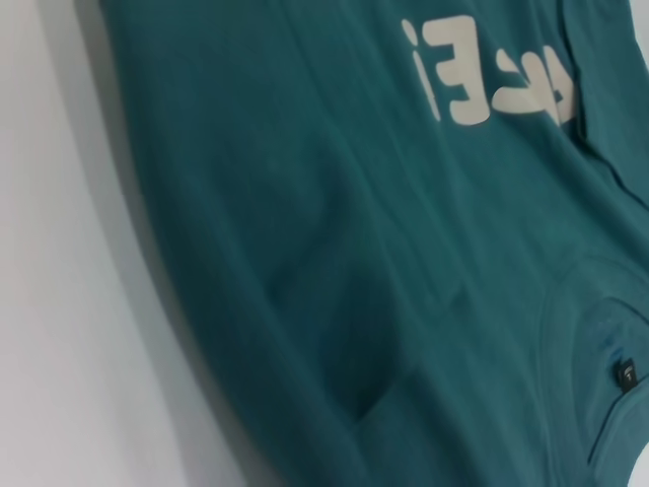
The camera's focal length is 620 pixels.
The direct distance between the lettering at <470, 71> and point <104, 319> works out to 22.9 cm.
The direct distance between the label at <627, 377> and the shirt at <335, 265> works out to 21.0 cm.
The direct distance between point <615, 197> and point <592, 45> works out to 13.3 cm.
